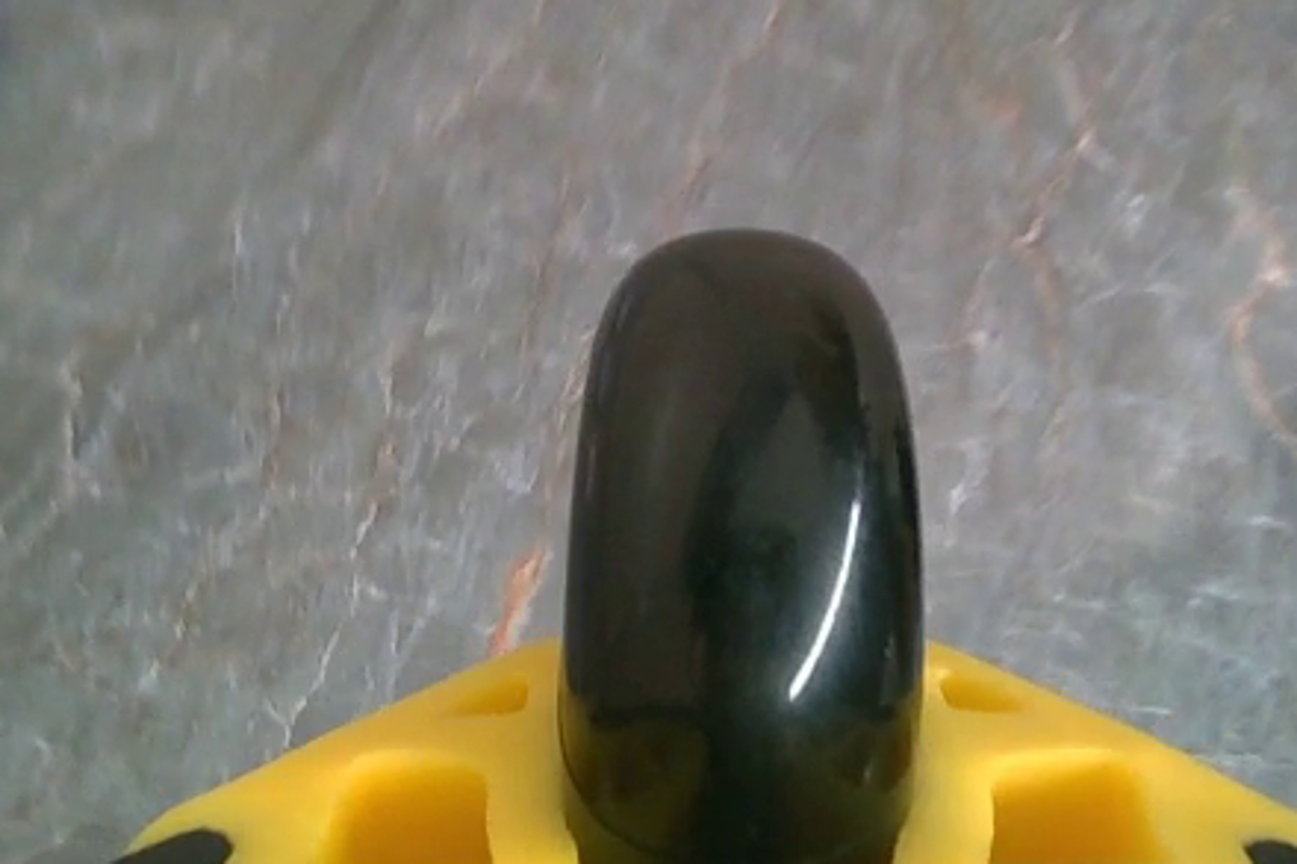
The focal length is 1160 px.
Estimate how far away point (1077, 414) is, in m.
0.287
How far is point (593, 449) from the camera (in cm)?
6.7
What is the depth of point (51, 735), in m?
0.193
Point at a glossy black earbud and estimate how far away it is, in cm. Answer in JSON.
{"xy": [741, 676], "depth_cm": 5.8}
